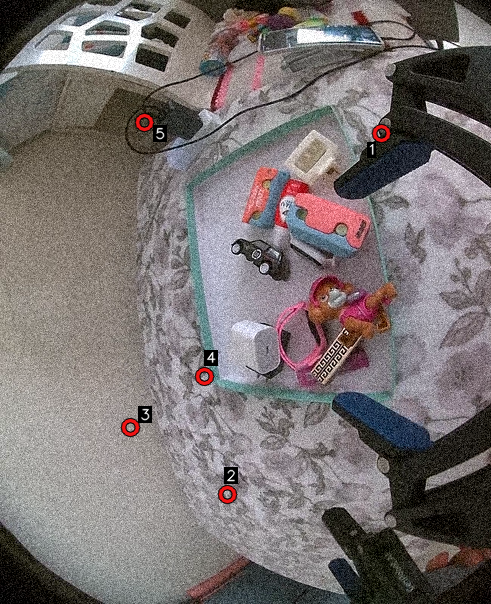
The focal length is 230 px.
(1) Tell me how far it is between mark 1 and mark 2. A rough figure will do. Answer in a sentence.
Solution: The estimated distance from mark 2 to mark 1 is 0.62 metres.
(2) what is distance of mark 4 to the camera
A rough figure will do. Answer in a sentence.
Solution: In camera coordinates, mark 4 has a depth of 0.36 metres.
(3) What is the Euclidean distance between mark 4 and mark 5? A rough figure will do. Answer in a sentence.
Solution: Going straight from mark 4 to mark 5 covers 0.59 metres.
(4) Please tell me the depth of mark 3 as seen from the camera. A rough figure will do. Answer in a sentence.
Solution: Along the camera's viewing axis, mark 3 is 0.47 metres out.
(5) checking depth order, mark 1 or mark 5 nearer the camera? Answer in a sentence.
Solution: The nearer to the camera, of mark 1 and mark 5, is mark 1.
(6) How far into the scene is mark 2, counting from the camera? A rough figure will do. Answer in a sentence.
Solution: The distance between the lens and mark 2 is 0.39 metres.
